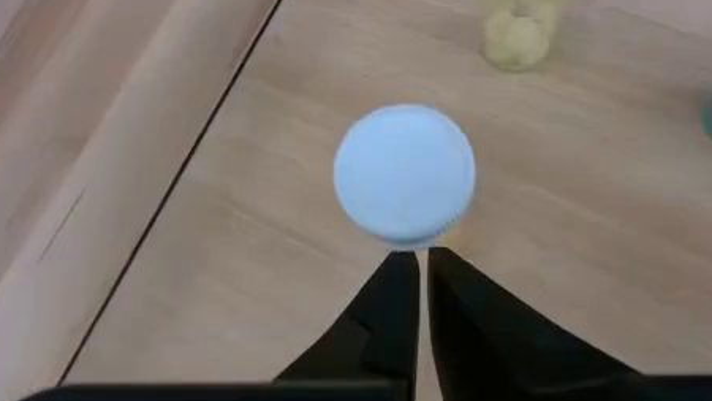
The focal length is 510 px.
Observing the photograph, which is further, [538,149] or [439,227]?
[538,149]

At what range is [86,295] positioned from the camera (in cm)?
22.1

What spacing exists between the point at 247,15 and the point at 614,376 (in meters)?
0.223

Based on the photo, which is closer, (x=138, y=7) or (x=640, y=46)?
(x=640, y=46)

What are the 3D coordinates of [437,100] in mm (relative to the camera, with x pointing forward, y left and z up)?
(164, -26, 32)

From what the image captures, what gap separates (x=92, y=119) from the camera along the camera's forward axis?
0.789ft

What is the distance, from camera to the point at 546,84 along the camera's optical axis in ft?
0.518

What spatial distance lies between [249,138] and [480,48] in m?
0.081

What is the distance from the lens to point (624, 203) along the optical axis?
0.479 ft

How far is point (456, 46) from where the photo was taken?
166 mm

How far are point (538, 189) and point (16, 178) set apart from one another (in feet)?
0.745

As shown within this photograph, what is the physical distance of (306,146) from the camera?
0.553 ft

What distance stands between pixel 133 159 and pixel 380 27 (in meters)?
0.128

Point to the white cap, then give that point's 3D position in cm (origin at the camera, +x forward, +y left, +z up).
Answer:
(404,235), at (9.3, -0.9, -0.6)

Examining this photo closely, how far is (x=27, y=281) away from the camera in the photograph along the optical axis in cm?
22.8

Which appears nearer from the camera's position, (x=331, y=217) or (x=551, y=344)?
(x=551, y=344)

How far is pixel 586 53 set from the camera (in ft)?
0.517

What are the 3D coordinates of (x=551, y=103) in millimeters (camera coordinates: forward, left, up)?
(156, -61, 30)
